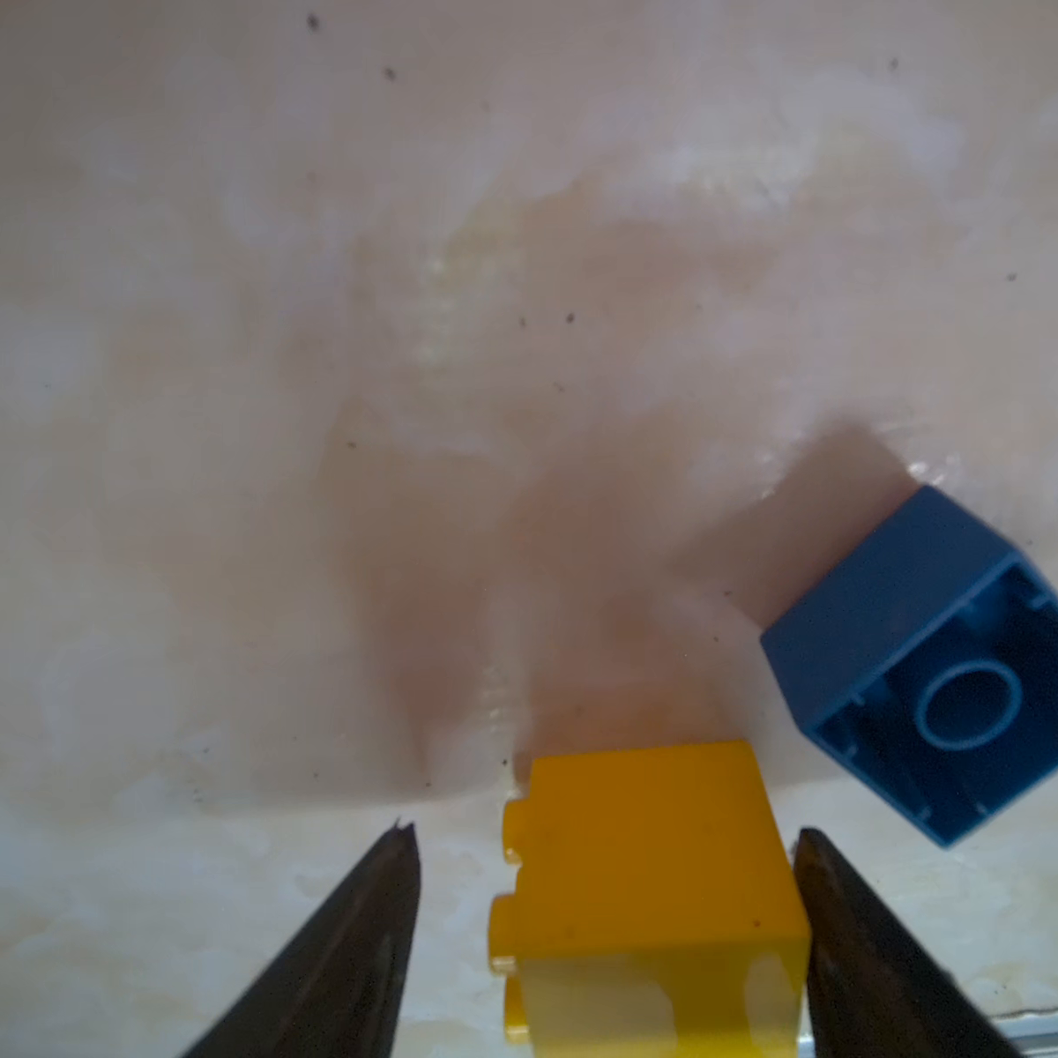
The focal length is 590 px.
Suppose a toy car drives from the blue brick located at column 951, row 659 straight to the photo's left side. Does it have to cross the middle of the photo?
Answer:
yes
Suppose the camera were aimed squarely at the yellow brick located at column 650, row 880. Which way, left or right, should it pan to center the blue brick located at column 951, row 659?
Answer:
right
